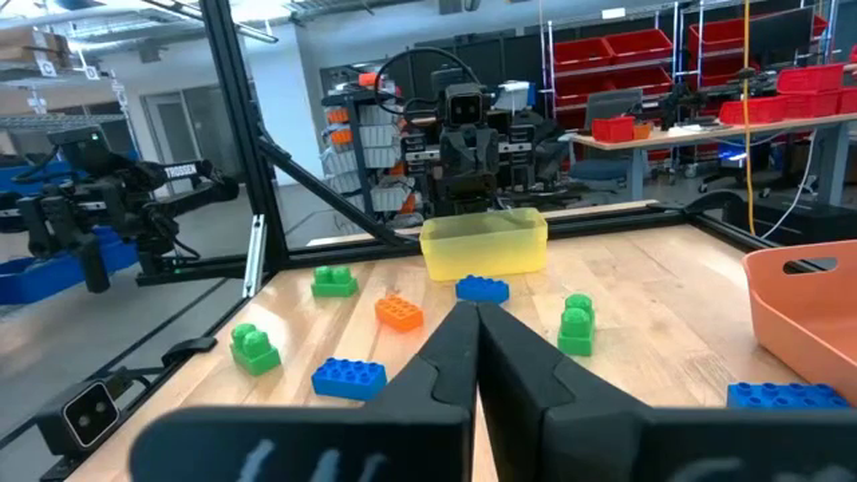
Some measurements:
- Which side of the orange block near (397, 312) is its far side from the gripper, right or left, as the camera sees it?
- left
- Which way should the gripper move sideways to bump into the orange block near (397, 312), right or left, from the camera's view?
- left
- Counting everything to the gripper's right as seen by the camera, is the blue block near (346, 379) one of the things counted?
- no
- If the gripper moves right in the camera's view, relative to the blue block near (346, 379) is it heading toward it or away from it?
- away from it
